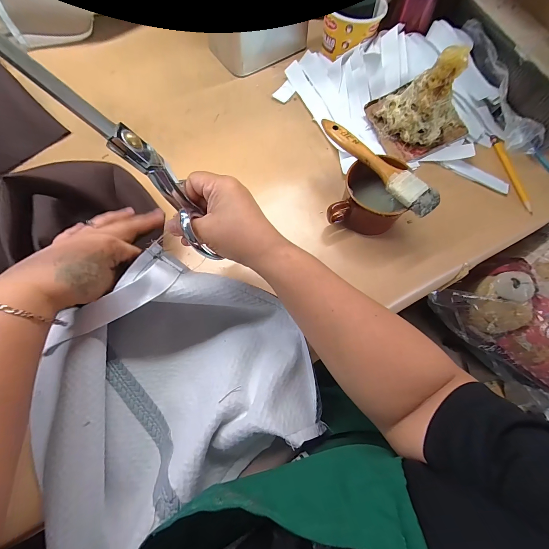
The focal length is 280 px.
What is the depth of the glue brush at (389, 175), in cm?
33.0
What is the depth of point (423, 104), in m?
0.333
